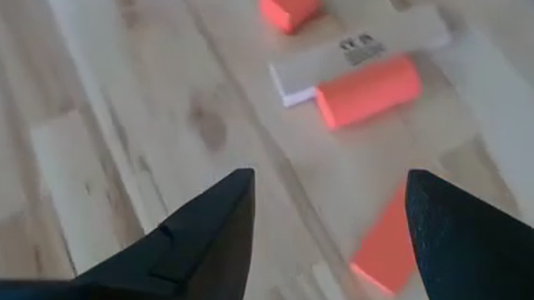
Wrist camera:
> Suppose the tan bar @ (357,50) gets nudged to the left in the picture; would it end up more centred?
Yes
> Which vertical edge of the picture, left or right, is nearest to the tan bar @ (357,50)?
Right
